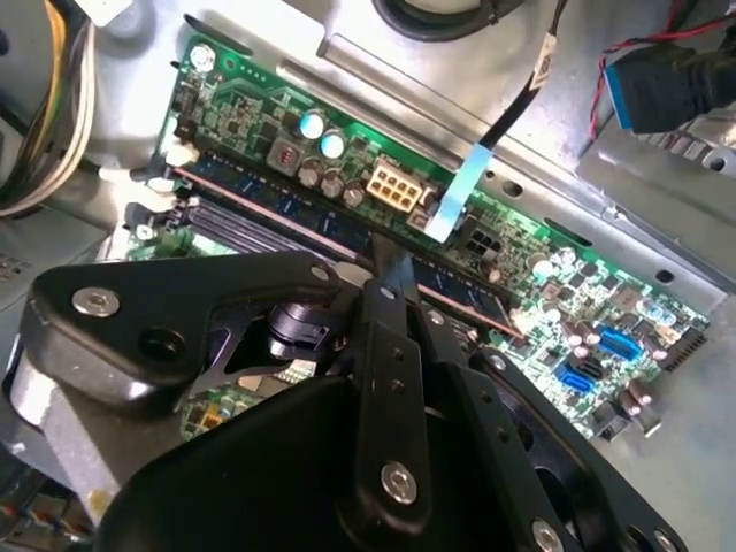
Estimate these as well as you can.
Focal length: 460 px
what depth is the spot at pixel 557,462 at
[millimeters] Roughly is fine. 95
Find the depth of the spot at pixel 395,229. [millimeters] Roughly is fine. 182
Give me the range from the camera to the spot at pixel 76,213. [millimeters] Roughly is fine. 194
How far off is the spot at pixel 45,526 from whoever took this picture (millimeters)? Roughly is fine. 216
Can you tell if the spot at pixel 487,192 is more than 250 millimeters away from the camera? no
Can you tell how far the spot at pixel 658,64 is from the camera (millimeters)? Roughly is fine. 121
